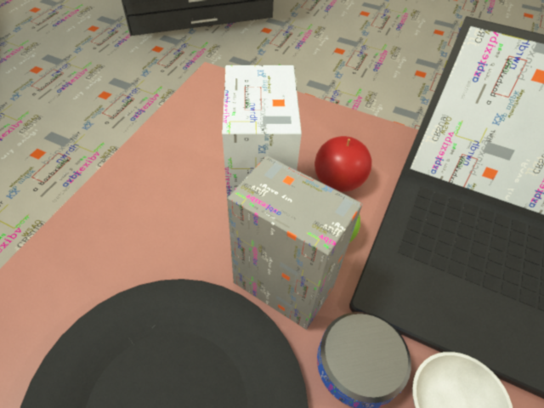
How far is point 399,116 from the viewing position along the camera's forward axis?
1578 mm

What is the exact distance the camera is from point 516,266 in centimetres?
48.6

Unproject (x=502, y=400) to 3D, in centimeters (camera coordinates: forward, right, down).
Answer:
(38.7, 20.9, 17.8)

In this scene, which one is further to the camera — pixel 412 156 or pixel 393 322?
pixel 412 156

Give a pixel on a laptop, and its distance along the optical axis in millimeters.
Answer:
[510,217], 529 millimeters

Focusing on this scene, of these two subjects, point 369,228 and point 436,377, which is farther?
point 369,228

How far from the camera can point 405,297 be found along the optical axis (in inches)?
18.02

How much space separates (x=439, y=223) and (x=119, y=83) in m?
1.471

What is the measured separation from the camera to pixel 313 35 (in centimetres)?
189.3

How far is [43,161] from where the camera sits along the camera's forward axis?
137.7 centimetres

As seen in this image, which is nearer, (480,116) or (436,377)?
(436,377)

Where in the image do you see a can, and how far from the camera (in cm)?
(363, 360), 39.2 cm

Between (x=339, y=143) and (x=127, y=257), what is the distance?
29.0 cm

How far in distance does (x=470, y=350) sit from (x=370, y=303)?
10.5 cm

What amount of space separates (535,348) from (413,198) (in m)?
0.207

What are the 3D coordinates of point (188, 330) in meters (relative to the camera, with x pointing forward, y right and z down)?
(0.432, -0.087, 0.131)

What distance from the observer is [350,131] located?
63.1cm

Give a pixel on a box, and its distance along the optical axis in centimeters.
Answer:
(289,238), 33.4 centimeters

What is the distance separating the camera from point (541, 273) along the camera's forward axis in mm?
483

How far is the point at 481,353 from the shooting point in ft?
1.392
